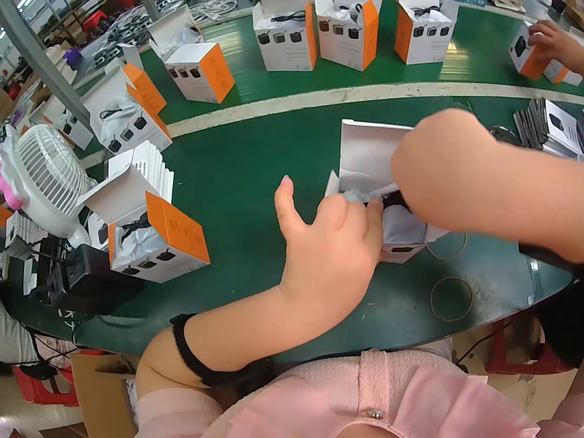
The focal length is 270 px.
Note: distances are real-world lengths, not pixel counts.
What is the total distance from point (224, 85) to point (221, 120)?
0.271 ft

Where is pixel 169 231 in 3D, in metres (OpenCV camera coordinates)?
(-0.138, 0.015, 0.280)

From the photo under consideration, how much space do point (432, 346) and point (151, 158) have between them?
61.7 centimetres

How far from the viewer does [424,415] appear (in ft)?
0.513

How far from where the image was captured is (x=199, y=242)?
0.360 meters

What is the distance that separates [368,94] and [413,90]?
90 mm

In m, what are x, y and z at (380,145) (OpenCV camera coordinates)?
(0.081, -0.068, 0.231)

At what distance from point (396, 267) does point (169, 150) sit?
0.445 m

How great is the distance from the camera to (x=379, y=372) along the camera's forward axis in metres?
0.221

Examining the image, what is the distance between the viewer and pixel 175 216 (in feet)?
1.026

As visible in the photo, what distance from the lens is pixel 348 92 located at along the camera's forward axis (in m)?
0.436

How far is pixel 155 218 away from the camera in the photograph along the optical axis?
256 millimetres

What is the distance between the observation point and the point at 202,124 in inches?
18.30

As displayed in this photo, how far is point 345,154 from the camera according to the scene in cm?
24.1

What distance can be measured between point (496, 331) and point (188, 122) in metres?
1.166

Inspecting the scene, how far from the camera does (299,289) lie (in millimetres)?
205

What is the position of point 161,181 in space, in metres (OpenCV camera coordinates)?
(-0.212, -0.058, 0.397)
